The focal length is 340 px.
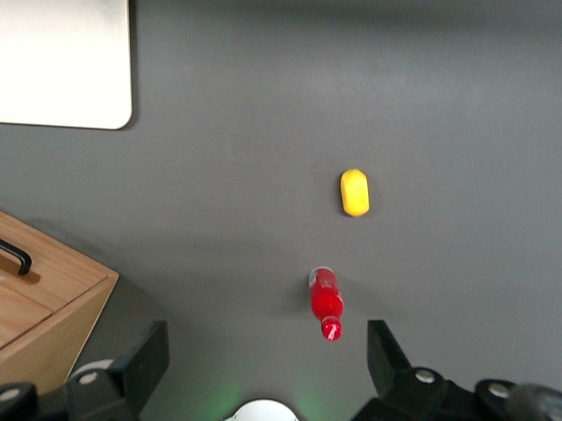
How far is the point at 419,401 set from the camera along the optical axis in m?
0.084

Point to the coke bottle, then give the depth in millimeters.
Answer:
[326, 303], 523 millimeters

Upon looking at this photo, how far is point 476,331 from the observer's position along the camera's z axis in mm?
675

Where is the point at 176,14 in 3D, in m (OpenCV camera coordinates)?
(-0.183, -0.329, 0.561)

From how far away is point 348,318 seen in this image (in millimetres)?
671

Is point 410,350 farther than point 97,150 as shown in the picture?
Yes

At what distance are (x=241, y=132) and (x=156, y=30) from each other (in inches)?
8.65

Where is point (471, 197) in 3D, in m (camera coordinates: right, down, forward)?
(0.343, -0.024, 0.619)

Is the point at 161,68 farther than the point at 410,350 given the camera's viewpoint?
No

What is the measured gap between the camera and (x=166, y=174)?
24.24 inches

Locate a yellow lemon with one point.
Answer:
[355,192]

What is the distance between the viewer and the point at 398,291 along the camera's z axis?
25.93 inches

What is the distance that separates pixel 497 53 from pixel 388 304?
1.602 feet

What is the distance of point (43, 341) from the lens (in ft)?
1.519

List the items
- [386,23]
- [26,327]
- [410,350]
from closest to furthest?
[26,327] < [386,23] < [410,350]

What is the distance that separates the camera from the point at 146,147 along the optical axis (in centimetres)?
60.6

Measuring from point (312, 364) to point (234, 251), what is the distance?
0.945ft

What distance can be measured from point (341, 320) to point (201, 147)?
42.7 cm

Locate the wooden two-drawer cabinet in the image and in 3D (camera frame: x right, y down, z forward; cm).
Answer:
[44,298], at (-36.1, 13.2, 50.2)

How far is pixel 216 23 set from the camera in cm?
56.3

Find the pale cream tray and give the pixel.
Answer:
[61,62]
